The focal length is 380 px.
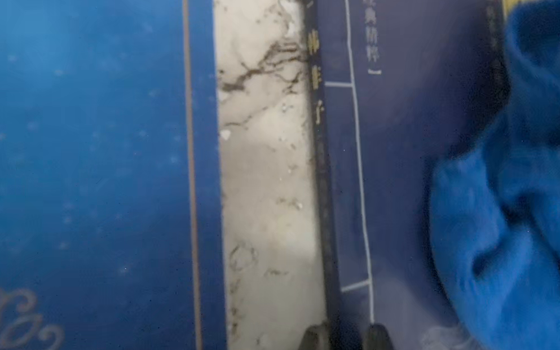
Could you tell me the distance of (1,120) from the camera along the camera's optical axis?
0.232ft

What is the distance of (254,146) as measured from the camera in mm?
99

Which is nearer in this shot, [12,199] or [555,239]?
[12,199]

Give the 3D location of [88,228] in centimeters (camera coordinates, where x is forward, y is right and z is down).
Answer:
(7.5, -3.3, 0.8)

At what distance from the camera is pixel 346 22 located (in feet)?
0.315

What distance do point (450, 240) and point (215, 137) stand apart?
0.066m

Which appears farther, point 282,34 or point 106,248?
point 282,34

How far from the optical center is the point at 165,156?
7.9cm

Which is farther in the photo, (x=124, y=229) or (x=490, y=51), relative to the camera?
(x=490, y=51)

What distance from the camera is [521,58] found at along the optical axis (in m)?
0.097

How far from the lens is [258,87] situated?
0.099 metres

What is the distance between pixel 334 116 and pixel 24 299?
0.068 m

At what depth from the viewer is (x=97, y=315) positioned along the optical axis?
0.074 m

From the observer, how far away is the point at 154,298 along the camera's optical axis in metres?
0.077

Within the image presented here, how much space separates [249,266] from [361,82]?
5.2 centimetres

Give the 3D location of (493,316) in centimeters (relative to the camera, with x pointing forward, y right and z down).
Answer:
(9.8, 5.7, 3.5)

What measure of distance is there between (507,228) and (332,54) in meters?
0.067

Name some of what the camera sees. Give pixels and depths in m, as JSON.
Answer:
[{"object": "book", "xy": [411, 109], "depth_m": 0.104}]
